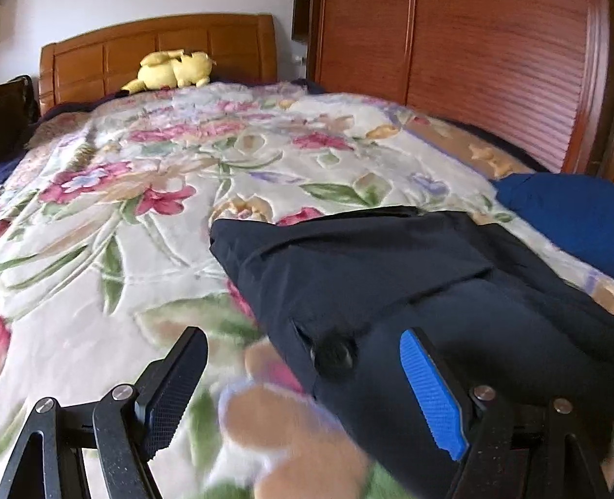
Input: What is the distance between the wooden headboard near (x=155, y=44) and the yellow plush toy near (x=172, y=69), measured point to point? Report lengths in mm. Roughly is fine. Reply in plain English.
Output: Somewhere around 327 mm.
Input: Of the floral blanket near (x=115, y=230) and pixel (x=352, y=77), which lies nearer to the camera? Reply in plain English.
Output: the floral blanket near (x=115, y=230)
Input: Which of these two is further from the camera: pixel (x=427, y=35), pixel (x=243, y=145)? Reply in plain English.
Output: It would be pixel (x=427, y=35).
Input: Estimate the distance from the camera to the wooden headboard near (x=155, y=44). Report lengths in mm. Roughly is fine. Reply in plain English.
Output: It's roughly 1199 mm from the lens.
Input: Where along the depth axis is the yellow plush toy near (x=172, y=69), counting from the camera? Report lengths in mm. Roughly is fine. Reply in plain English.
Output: Looks like 1140 mm.
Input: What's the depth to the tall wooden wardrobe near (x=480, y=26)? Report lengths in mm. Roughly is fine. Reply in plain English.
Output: I'd estimate 600 mm.
